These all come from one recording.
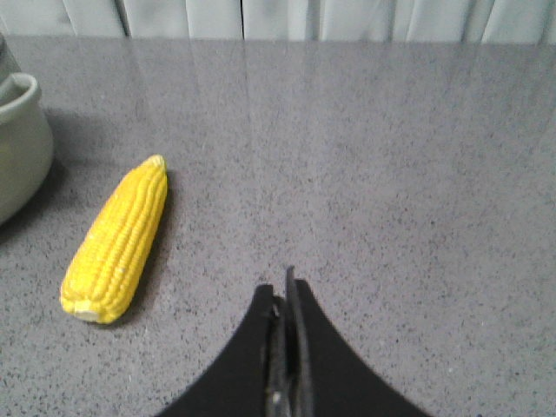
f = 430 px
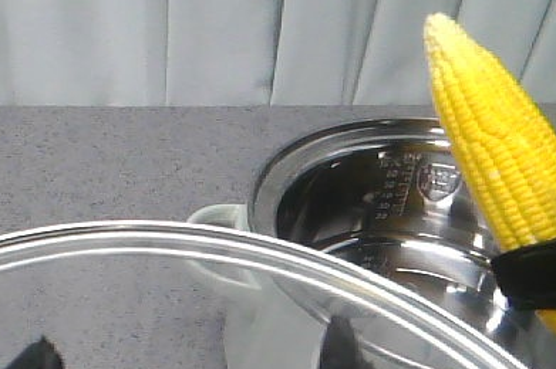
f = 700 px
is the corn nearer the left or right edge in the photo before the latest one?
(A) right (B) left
(B) left
